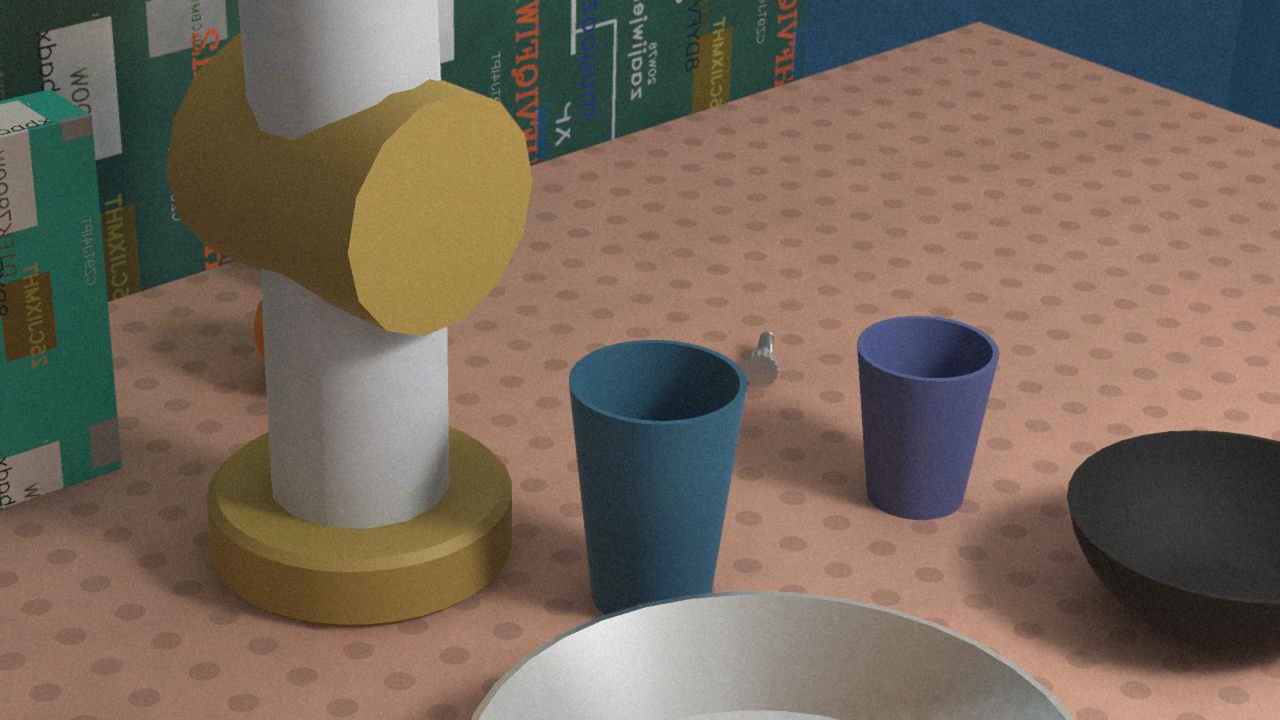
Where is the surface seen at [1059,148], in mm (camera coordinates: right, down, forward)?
(268, -135, 1561)

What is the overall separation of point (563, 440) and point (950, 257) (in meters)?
0.312

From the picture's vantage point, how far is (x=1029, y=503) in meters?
1.170

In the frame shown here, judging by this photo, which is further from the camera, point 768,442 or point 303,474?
point 768,442

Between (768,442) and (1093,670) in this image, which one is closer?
(1093,670)

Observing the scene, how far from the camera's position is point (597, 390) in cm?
106.7

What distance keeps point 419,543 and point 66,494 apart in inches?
7.91

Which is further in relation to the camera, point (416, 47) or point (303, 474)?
point (303, 474)

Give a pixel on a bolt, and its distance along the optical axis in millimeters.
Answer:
(762, 363), 1260 millimeters

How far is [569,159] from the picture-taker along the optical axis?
5.007 ft

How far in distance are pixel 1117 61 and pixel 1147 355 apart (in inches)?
96.92

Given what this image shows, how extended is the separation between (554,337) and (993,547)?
29.2cm

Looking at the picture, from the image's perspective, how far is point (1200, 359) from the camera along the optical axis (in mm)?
1307

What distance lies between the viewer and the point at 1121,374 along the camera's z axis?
1289 mm

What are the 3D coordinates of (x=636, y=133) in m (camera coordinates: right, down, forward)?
(-0.002, -0.145, 1.566)

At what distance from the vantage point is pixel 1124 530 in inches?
43.99

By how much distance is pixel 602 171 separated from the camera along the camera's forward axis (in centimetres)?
151.1

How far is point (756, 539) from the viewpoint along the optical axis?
1135mm
